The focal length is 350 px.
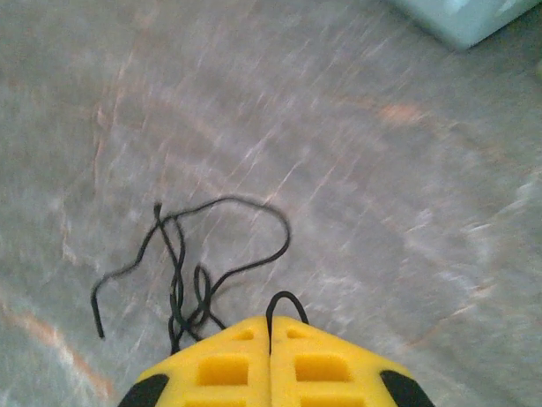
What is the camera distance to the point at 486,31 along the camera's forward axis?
16.4 cm

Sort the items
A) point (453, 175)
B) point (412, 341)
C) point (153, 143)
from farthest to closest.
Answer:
point (153, 143)
point (453, 175)
point (412, 341)

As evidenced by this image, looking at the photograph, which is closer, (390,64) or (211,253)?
(211,253)

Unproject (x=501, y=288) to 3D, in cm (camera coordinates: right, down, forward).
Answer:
(8.5, 3.1, 12.6)

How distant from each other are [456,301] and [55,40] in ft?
0.823

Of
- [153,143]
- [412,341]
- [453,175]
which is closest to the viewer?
[412,341]

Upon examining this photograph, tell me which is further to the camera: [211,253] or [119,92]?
[119,92]

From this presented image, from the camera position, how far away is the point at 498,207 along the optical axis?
0.139 m

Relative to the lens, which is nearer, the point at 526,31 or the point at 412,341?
the point at 412,341

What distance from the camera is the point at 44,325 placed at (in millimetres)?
135

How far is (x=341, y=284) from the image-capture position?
13.2 centimetres

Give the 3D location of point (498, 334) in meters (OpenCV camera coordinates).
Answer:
(0.080, 0.046, 0.120)

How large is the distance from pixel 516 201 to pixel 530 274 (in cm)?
3.0

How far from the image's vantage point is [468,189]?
0.143 m

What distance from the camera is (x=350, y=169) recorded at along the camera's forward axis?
151 mm

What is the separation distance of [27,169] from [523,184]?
225 millimetres

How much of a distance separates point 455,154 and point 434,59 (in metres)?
0.056

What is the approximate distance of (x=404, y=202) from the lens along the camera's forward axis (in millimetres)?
143

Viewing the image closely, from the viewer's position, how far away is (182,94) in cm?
17.8

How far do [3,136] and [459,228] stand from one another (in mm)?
222

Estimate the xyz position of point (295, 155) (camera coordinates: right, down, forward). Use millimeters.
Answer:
(11, -22, 157)

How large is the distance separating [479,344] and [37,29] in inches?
11.07

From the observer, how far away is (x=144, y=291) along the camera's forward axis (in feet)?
0.450
